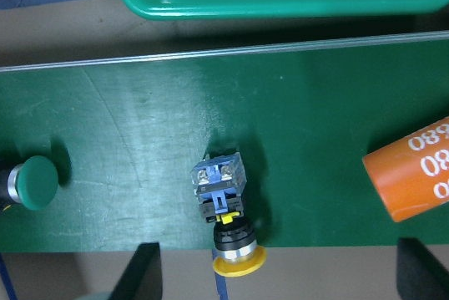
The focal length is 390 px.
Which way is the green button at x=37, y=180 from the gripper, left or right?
left
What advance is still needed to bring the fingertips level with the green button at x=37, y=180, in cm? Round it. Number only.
12
